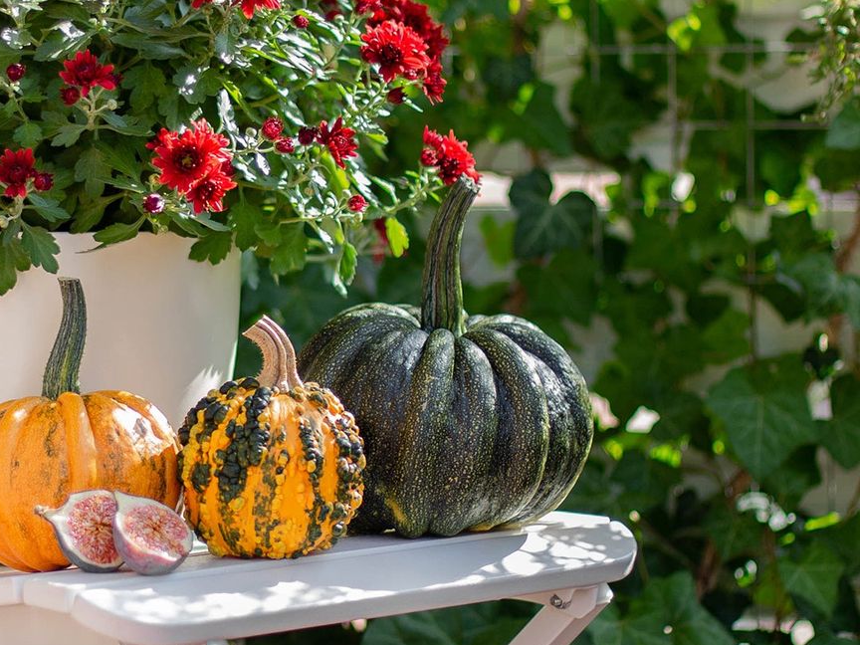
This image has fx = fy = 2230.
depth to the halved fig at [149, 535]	41 inches
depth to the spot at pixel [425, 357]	45 inches
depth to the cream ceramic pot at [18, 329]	47 inches
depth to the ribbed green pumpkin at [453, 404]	44 inches
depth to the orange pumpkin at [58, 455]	42 inches
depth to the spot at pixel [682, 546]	68 inches
